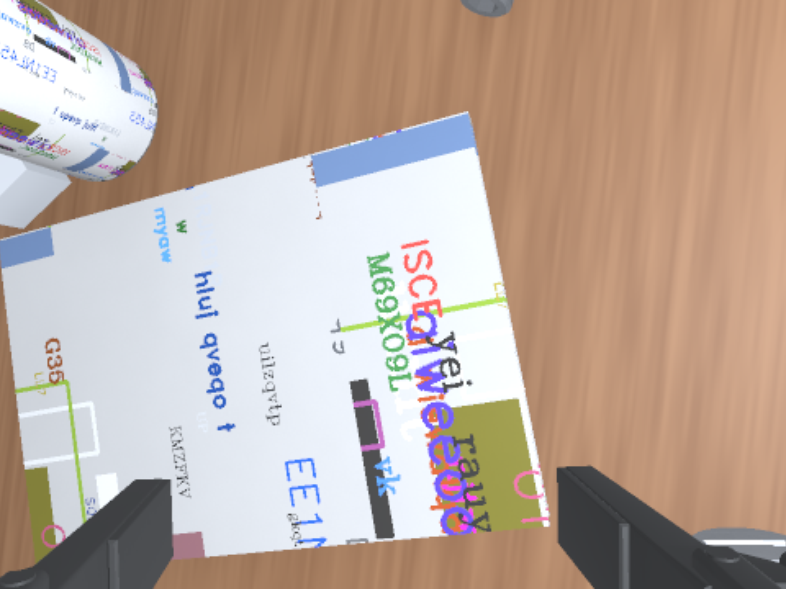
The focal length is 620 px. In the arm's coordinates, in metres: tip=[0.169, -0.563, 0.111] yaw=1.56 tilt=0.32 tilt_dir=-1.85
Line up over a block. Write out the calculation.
Block: pixel (4, 185)
Spot straight below the gripper: (416, 459)
Error right in the image: about -0.160 m
Error up in the image: about 0.102 m
Image right, in the arm's axes = (cos(yaw), sin(yaw)) = (cos(1.56), sin(1.56)) = (0.011, 1.000)
Image up, in the arm's axes = (-sin(yaw), cos(yaw)) = (-1.000, 0.011)
Move = error right * image right + error up * image up = -0.160 * (0.011, 1.000) + 0.102 * (-1.000, 0.011) = (-0.104, -0.159) m
Target = tip + move = (0.169, -0.563) + (-0.104, -0.159) = (0.065, -0.722) m
Distance to move = sqrt((-0.104)^2 + (-0.159)^2) = 0.190 m
Lined up to begin with (within 0.02 m)? 0.190 >= 0.02, so no
